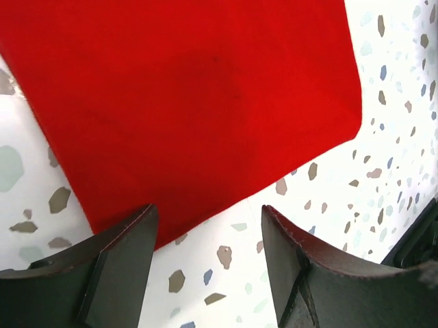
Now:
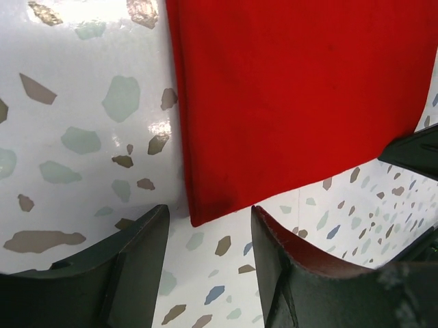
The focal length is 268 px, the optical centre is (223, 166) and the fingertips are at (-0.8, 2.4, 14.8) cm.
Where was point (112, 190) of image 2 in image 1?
[21, 259]
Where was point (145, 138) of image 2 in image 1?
[43, 199]
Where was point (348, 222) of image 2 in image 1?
[323, 220]
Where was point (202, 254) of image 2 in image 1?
[154, 296]
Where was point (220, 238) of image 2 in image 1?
[169, 275]
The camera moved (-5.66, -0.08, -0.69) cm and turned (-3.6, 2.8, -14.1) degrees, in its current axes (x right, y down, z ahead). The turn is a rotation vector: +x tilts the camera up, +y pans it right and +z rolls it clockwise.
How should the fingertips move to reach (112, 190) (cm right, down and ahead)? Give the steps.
In image 1: (21, 259)
Lens distortion: small
With the camera's turn undone = (21, 259) rotated by (3.6, -2.8, 14.1) degrees = (-12, 190)
Disparity in x = -12 - 112 = -124 px
Pixels from centre = -12 - 223 = -235 px
Depth = (focal length * move right - pixels from centre * move ahead) / disparity = (268 * (-5.66) - (-235) * (-0.69)) / (-124) = (-1516.88 - 162.15) / (-124) = -1679.03 / (-124) = 13.5 cm
Right of the camera = (x - centre x) * depth / focal length = (112 - 223) * 13.5 / 268 = -5.6 cm
Down from the camera = (y - centre y) * depth / focal length = (190 - 166) * 13.5 / 268 = 1.2 cm
Offset = (right, down, depth) - fingertips = (-5.6, 1.2, 13.5) - (-0.8, 2.4, 14.8) = (-4.8, -1.2, -1.3) cm
Between the fingers? maybe
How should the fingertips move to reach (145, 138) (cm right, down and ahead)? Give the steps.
In image 1: (43, 199)
Lens distortion: small
With the camera's turn undone = (43, 199) rotated by (3.6, -2.8, 14.1) degrees = (23, 135)
Disparity in x = 23 - 145 = -122 px
Pixels from centre = 23 - 223 = -200 px
Depth = (focal length * move right - pixels from centre * move ahead) / disparity = (268 * (-5.66) - (-200) * (-0.69)) / (-122) = (-1516.88 - 138) / (-122) = -1654.88 / (-122) = 13.6 cm
Right of the camera = (x - centre x) * depth / focal length = (145 - 223) * 13.6 / 268 = -4.0 cm
Down from the camera = (y - centre y) * depth / focal length = (138 - 166) * 13.6 / 268 = -1.4 cm
Offset = (right, down, depth) - fingertips = (-4.0, -1.4, 13.6) - (-0.8, 2.4, 14.8) = (-3.2, -3.8, -1.2) cm
Between the fingers? no
